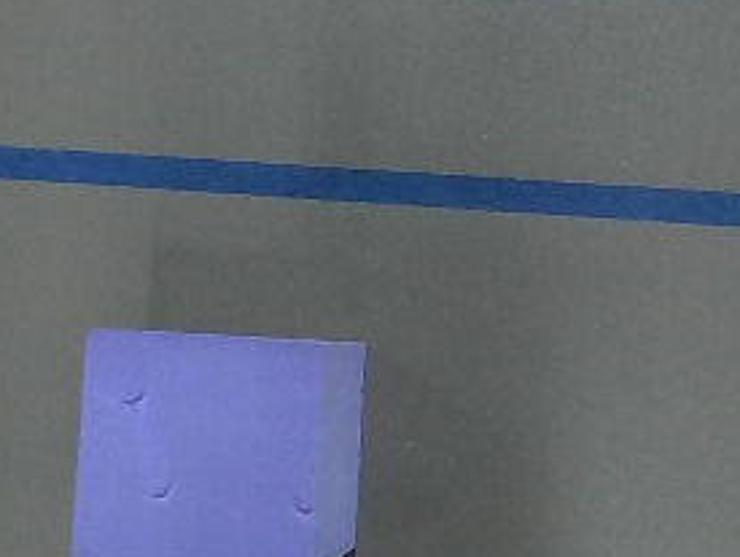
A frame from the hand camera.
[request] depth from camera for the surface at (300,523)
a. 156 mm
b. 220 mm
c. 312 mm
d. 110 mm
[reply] c. 312 mm
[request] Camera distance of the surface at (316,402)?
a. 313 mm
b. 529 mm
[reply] a. 313 mm
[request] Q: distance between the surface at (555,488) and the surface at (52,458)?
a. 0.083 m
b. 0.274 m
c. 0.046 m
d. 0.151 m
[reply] d. 0.151 m
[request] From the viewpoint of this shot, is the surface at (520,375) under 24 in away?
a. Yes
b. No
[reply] a. Yes
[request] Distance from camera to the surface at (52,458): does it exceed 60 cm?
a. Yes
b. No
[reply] b. No
